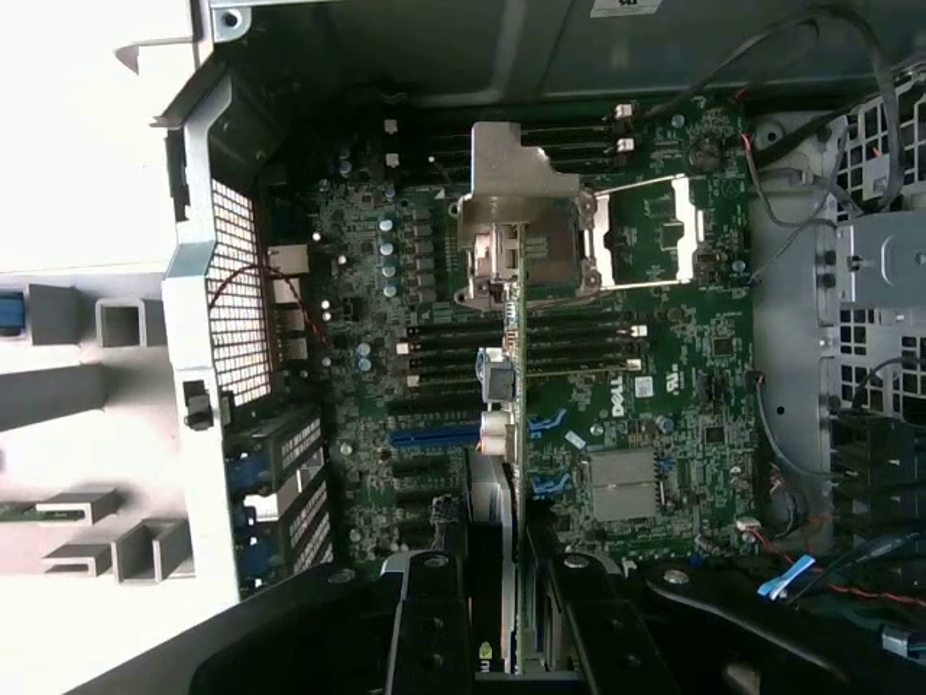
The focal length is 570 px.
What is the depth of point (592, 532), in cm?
37.9
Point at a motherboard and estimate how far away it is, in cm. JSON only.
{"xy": [634, 346], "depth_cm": 35.8}
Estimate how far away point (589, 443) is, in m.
0.376
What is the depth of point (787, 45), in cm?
29.7
